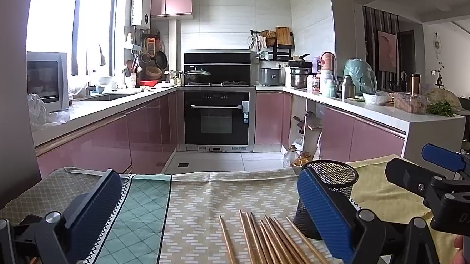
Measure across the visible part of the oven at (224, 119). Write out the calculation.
Actual size ≈ 81.0 cm
Edge pixels: (184, 119), (254, 119)
Size in pixels = 254 - 184 = 70 px
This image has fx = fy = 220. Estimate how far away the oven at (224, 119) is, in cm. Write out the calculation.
Depth = focal length · actual size / size in pixels = 220 · 81.0 / 70 = 254.6 cm
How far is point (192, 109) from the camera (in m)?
2.54
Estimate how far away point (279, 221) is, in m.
0.31
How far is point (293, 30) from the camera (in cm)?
280.0
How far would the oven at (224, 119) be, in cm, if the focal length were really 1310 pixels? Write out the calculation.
Depth = focal length · actual size / size in pixels = 1310 · 81.0 / 70 = 1515.9 cm
